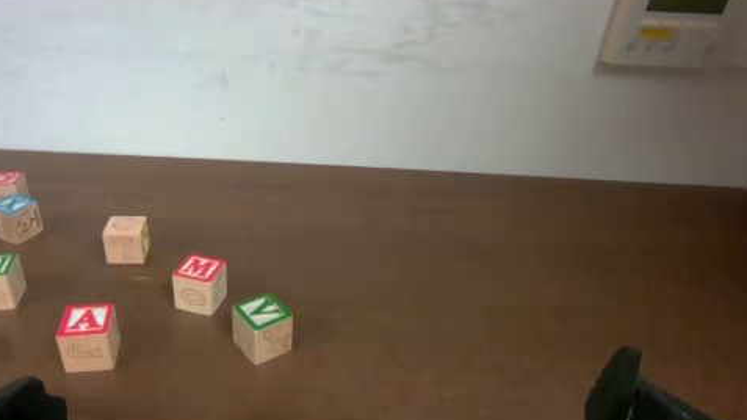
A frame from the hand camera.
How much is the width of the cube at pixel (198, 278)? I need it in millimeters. Around 38 mm across.
